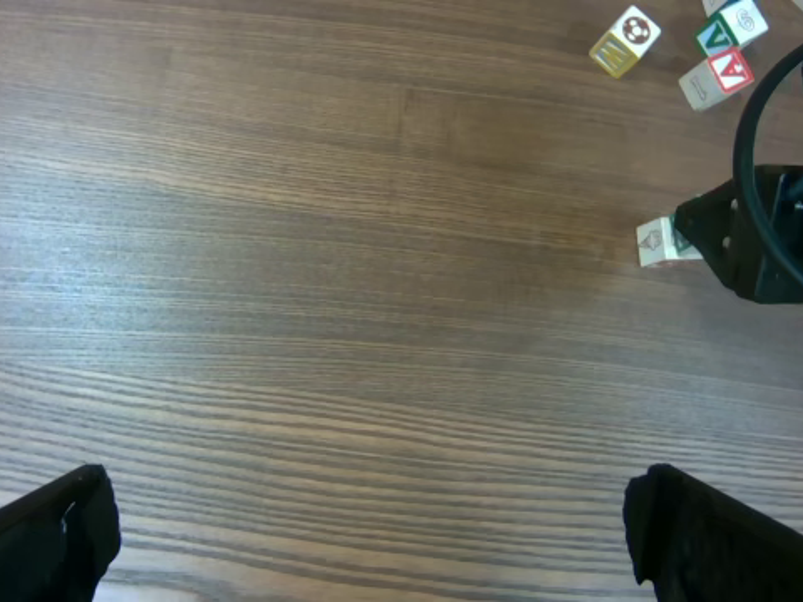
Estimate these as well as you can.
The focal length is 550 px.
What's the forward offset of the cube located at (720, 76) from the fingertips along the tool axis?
13.9 inches along the approach axis.
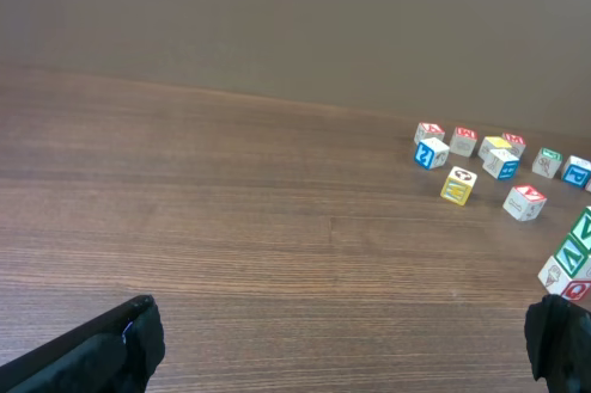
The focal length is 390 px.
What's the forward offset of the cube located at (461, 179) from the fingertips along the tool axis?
13.0 inches along the approach axis.
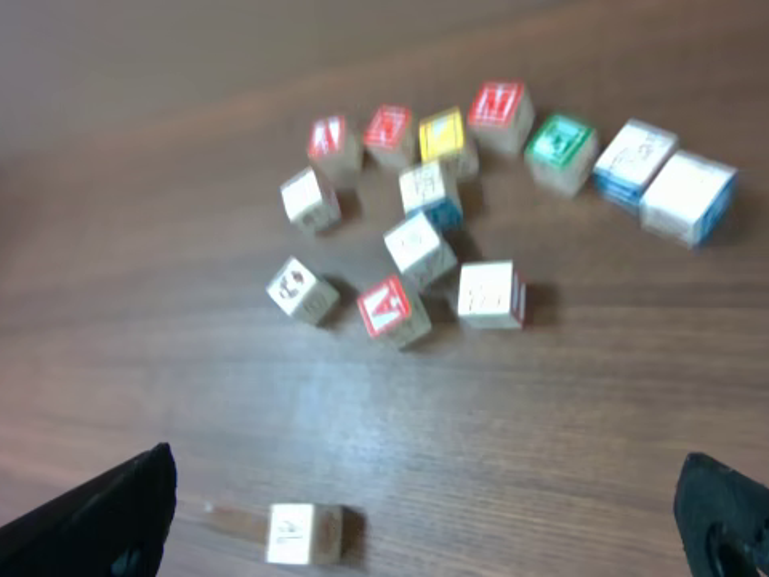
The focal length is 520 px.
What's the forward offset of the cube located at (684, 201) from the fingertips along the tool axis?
7.0 inches along the approach axis.
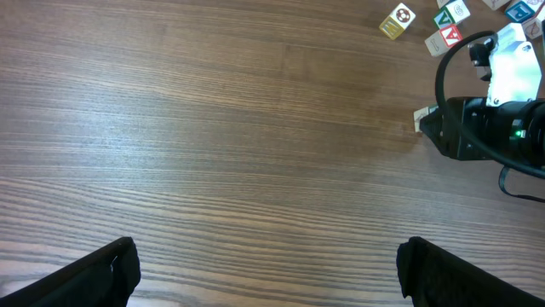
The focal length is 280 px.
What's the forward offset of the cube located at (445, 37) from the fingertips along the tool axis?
14.0 inches along the approach axis.
